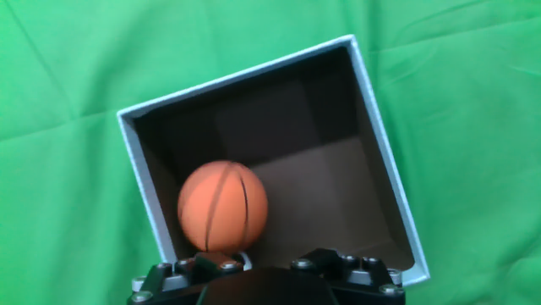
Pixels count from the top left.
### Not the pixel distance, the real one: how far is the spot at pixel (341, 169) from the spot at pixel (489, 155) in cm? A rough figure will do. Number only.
11

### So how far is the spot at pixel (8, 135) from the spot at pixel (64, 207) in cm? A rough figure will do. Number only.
7

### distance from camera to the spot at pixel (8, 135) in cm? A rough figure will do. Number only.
31

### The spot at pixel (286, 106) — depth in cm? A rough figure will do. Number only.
29

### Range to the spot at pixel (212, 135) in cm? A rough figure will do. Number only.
30

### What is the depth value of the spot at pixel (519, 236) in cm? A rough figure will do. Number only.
29

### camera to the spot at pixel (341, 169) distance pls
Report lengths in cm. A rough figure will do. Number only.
29

